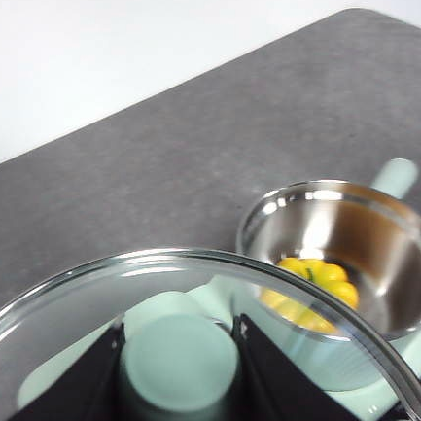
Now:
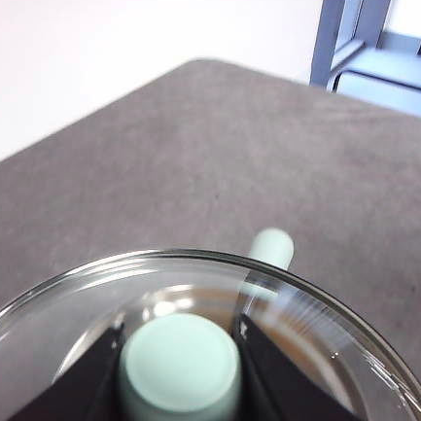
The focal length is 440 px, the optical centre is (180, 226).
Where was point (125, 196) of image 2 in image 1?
[273, 126]
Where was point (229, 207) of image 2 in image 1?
[362, 146]
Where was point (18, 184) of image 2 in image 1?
[188, 105]
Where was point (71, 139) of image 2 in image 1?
[230, 73]
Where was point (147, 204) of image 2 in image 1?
[290, 134]
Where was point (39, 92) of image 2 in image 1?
[213, 30]
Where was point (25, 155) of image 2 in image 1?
[193, 83]
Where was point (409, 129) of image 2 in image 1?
out of view
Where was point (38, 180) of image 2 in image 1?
[203, 104]
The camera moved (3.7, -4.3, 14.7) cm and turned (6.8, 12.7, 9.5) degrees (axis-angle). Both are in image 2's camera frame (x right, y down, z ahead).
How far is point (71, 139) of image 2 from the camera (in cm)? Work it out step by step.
Same point in image 1: (230, 73)
Lens distortion: small
Corrected for the turn = (230, 73) rotated by (-6.8, -12.7, -9.5) degrees = (111, 131)
Parallax in x = 111 - 71 = 40 px
Pixels from centre = 111 - 180 = -69 px
Depth = (focal length * move right - pixels from centre * move ahead) / parallax = (440 * 3.7 - (-69) * 14.7) / 40 = (1628 - (-1014.3)) / 40 = 2642.3 / 40 = 66.1 cm
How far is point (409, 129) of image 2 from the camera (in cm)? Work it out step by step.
Same point in image 1: out of view, so can't triangulate
Depth: about 69.2 cm
